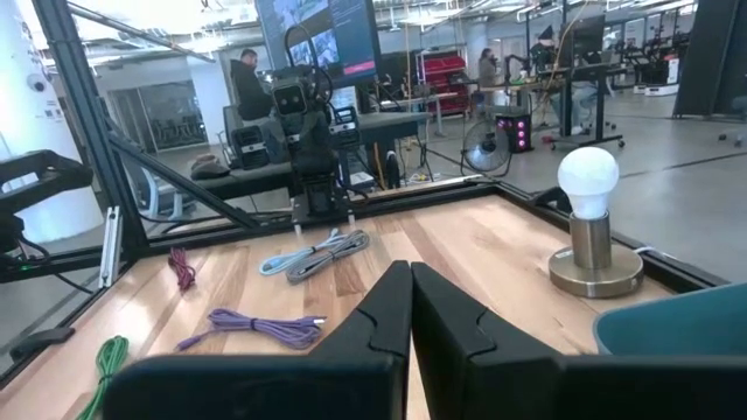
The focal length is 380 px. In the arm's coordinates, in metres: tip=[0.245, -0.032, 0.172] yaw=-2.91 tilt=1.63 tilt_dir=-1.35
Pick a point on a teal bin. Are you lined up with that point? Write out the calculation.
Teal bin: at (691, 324)
Going straight down, the gripper lands: below the picture
Error right in the picture ≈ 0.205 m
Error up in the picture ≈ 0.136 m
Picture right, in the arm's axes = (cos(yaw), sin(yaw)) = (cos(-2.91), sin(-2.91)) = (-0.973, -0.230)
Picture up, in the arm's axes = (-sin(yaw), cos(yaw)) = (0.230, -0.973)
Move = error right · picture right + error up · picture up = 0.205 · (-0.973, -0.230) + 0.136 · (0.230, -0.973) = (-0.168, -0.179) m
Target = tip + move = (0.245, -0.032) + (-0.168, -0.179) = (0.077, -0.211) m
Length of the move = √((-0.168)² + (-0.179)²) = 0.245 m
Lined up (within 0.02 m)? 0.245 ≥ 0.02, so no
